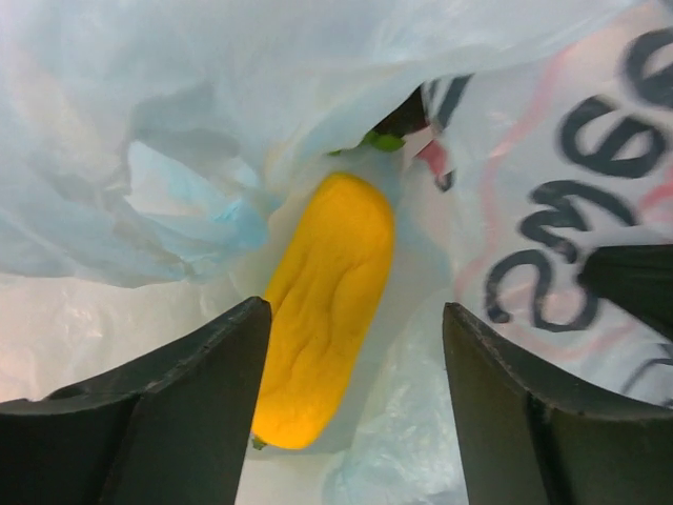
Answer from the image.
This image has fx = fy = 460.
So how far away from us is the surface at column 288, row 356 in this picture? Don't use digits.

Eighteen centimetres.

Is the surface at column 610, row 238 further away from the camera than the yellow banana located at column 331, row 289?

No.

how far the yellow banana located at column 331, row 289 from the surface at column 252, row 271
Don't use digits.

Four centimetres.

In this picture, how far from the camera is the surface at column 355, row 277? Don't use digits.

Nineteen centimetres.

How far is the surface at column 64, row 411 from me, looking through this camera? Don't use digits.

Six centimetres.

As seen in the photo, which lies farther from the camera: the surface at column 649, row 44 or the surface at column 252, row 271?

The surface at column 252, row 271.

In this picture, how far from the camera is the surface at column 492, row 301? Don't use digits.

Fourteen centimetres.

